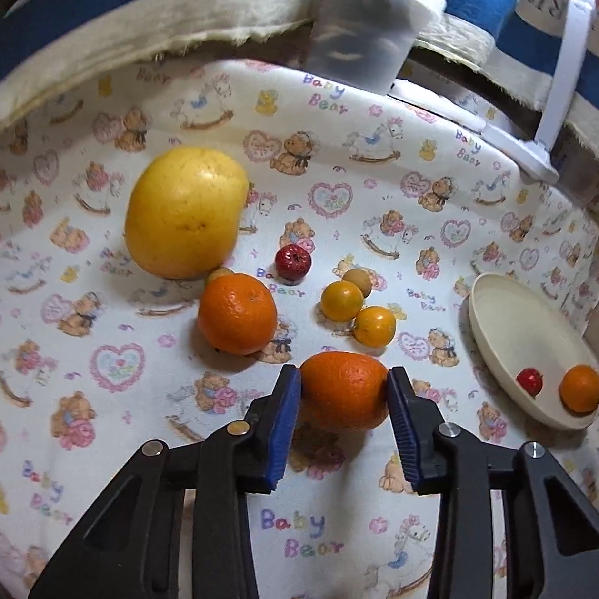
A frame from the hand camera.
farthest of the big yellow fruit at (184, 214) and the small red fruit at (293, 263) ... small red fruit
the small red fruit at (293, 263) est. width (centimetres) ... 2.8
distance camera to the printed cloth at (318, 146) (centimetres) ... 19.7
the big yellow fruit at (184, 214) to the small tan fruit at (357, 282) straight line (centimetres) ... 13.0
